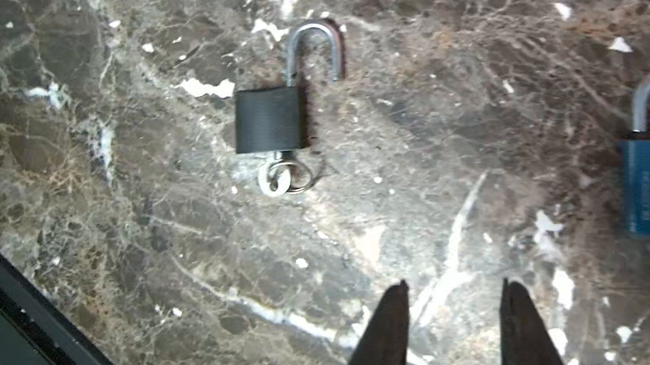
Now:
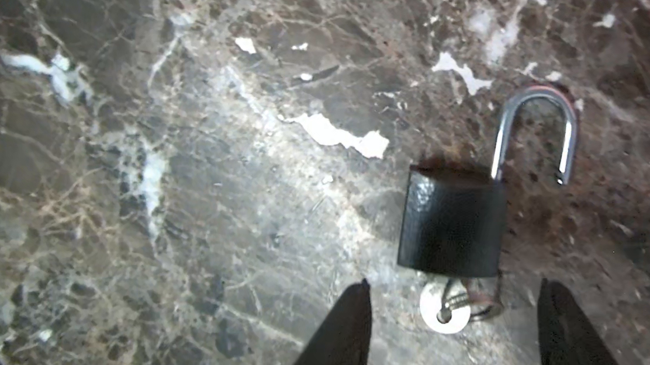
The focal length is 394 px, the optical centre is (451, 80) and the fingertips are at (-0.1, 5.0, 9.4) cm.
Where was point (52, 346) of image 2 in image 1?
[60, 267]
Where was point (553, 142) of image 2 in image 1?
[331, 57]
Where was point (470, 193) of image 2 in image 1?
[270, 96]
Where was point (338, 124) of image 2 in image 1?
[203, 81]
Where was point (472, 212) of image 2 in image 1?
[272, 107]
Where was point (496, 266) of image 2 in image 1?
[303, 145]
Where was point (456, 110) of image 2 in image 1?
[270, 53]
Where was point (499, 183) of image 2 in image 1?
[292, 88]
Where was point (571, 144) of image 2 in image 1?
[338, 54]
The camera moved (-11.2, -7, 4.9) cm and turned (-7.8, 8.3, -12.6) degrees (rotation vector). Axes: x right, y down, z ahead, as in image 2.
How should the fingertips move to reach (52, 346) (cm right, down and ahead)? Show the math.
Same point in image 1: (60, 267)
Lens distortion: small
Without the rotation = (60, 267) rotated by (7.8, -8.3, 12.6) degrees = (-83, 126)
Shift in y = 126 - 346 = -220 px
Pixels from centre = 126 - 80 = 46 px
Depth = (focal length * move down - pixels from centre * move ahead) / shift = (394 * (-7) - 46 * 4.9) / (-220) = (-2758 - 225.4) / (-220) = -2983.4 / (-220) = 13.6 cm
Right of the camera: about -13.9 cm
Down from the camera: about 8.6 cm
From the fingertips = (right, down, depth) - fingertips = (-13.9, 8.6, 13.6) - (-0.1, 5.0, 9.4) = (-13.8, 3.6, 4.2) cm
Is that point where the fingertips would close? no
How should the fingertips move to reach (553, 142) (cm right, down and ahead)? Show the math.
Same point in image 1: (331, 57)
Lens distortion: small
Without the rotation = (331, 57) rotated by (7.8, -8.3, 12.6) degrees = (277, -35)
Shift in x = 277 - 553 = -276 px
Pixels from centre = 277 - 451 = -174 px
Depth = (focal length * move right - pixels from centre * move ahead) / shift = (394 * (-11.2) - (-174) * 4.9) / (-276) = (-4412.8 - (-852.6)) / (-276) = -3560.2 / (-276) = 12.9 cm
Right of the camera = (x - centre x) * depth / focal length = (553 - 451) * 12.9 / 394 = 3.3 cm
Down from the camera = (y - centre y) * depth / focal length = (142 - 80) * 12.9 / 394 = 2.0 cm
From the fingertips = (right, down, depth) - fingertips = (3.3, 2.0, 12.9) - (-0.1, 5.0, 9.4) = (3.4, -3.0, 3.5) cm
Is that point where the fingertips would close? no
